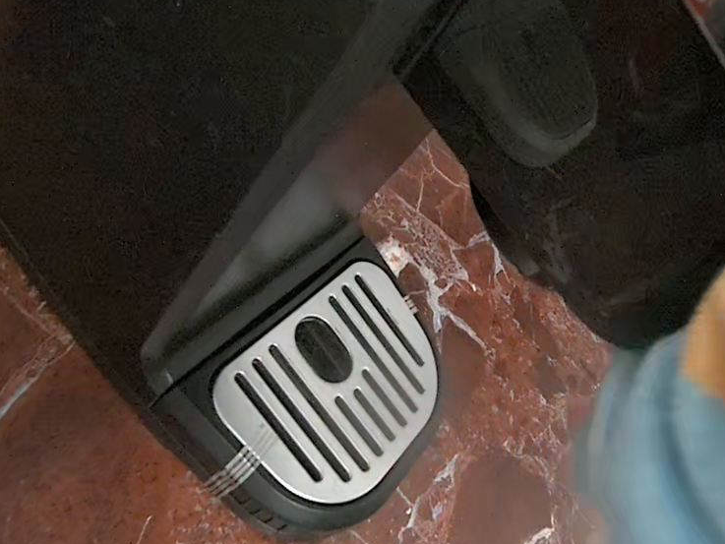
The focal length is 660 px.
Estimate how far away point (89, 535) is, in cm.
21.3
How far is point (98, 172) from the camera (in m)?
0.183
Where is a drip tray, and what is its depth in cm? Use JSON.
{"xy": [325, 398], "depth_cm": 25.9}
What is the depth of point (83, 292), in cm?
21.5
